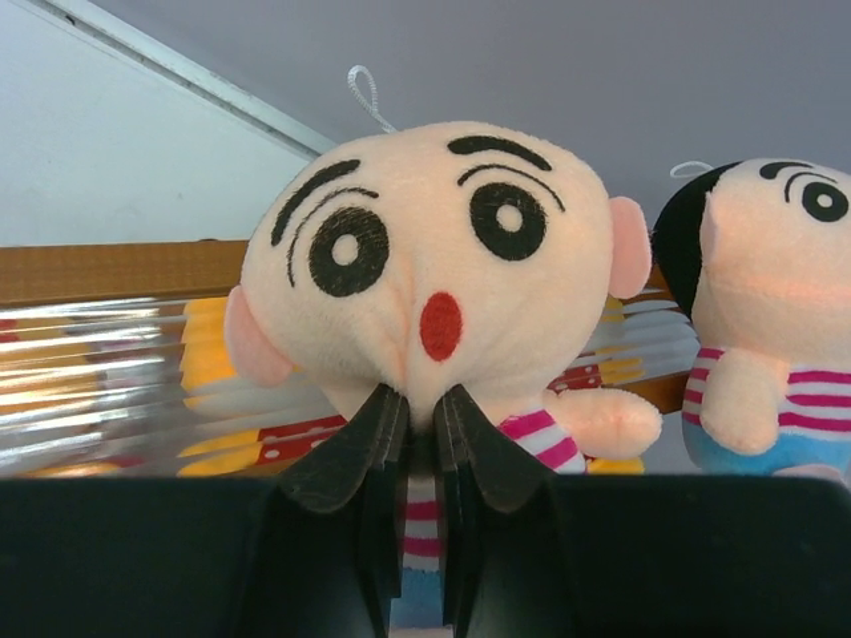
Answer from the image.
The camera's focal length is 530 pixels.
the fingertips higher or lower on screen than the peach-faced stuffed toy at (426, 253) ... lower
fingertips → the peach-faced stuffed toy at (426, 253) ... 4.3 centimetres
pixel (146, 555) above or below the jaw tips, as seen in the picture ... below
